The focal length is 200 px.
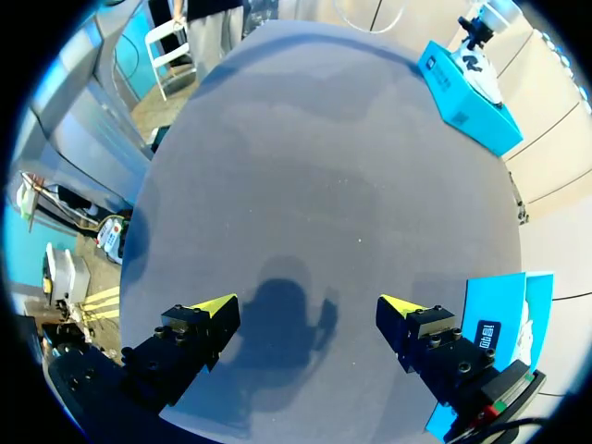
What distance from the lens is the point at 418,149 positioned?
0.334m

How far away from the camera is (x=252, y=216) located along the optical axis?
0.269 m

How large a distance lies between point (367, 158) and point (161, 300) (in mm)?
414

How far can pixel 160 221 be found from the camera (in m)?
0.251

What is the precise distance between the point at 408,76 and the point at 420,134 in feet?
0.970

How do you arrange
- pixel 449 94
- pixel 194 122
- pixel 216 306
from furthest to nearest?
1. pixel 449 94
2. pixel 194 122
3. pixel 216 306

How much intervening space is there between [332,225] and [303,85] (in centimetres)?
32.3

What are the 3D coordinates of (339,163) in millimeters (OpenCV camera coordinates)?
(48, -105, 303)

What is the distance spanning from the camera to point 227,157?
287mm

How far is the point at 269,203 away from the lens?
276mm

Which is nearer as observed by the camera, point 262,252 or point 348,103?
point 262,252

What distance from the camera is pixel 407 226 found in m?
0.289

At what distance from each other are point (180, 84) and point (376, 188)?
2249mm

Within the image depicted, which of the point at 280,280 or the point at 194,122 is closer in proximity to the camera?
the point at 280,280

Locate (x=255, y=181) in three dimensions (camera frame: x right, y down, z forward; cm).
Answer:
(-8.1, -6.9, 28.2)

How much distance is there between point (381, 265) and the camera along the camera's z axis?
27.0 cm

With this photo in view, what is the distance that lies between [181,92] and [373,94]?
6.482 feet

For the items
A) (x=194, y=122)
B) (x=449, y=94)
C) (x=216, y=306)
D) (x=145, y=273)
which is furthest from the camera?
(x=449, y=94)

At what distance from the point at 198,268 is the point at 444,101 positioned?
68.3 cm

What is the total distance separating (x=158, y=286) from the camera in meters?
0.227

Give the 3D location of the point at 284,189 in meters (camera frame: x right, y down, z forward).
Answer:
(-0.037, -0.057, 0.283)

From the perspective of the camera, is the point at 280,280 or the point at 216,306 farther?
the point at 280,280

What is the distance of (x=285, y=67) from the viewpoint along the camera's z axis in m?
0.364
